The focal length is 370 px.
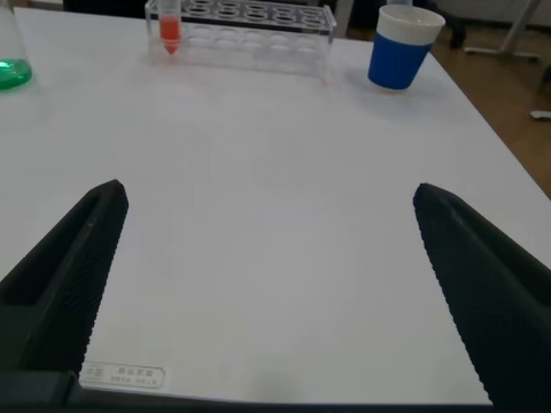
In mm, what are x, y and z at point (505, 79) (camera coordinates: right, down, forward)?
(1485, -823, 2543)

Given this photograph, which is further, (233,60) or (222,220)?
(233,60)

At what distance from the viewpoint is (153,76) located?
0.47 m

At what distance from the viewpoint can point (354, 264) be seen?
11.45 inches

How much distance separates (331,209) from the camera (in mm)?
331

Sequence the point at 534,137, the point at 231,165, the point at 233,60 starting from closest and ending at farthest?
the point at 231,165, the point at 233,60, the point at 534,137

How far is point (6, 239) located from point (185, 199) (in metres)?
0.14

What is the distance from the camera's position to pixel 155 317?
0.767ft

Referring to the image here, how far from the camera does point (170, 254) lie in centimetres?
27.2

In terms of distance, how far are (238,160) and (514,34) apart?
3.11 metres

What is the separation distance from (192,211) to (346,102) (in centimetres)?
26.9

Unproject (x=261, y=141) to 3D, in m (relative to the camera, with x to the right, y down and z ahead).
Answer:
(-0.016, -0.068, 0.392)

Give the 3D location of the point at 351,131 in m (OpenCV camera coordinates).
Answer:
(0.085, -0.085, 0.430)

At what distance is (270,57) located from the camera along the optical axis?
536 mm

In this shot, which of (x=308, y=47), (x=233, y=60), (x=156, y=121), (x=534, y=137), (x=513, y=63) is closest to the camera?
(x=156, y=121)

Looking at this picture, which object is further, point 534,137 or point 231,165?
point 534,137

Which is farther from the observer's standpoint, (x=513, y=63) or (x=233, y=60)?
(x=513, y=63)

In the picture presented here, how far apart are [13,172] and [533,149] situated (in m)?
2.22

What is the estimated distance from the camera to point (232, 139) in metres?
0.39

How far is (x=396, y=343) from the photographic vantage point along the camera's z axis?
9.76 inches

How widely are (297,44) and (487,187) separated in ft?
1.15

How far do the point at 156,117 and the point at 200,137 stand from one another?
0.194 feet

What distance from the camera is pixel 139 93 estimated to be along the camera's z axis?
0.43 m
